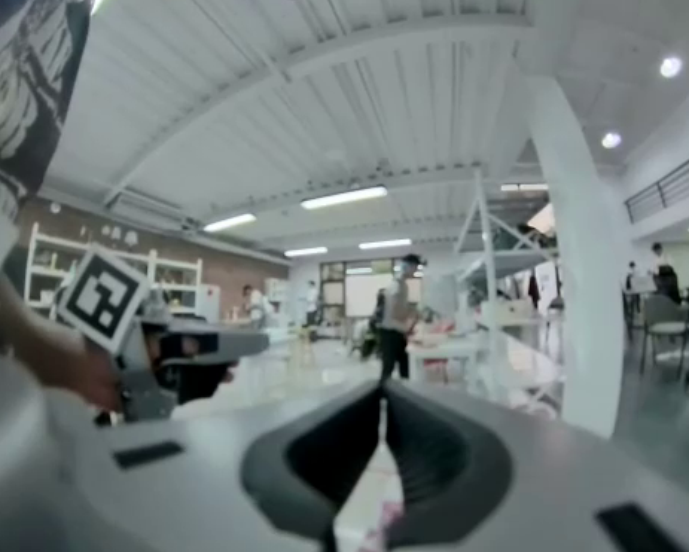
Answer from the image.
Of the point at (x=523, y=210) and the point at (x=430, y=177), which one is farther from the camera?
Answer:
The point at (x=430, y=177)
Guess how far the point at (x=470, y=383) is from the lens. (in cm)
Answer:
Approx. 156 cm
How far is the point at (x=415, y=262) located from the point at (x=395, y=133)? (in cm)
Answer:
Approx. 144 cm
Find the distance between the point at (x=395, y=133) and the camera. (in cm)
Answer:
Approx. 213 cm
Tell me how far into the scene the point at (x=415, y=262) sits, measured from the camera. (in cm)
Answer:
Approx. 214 cm
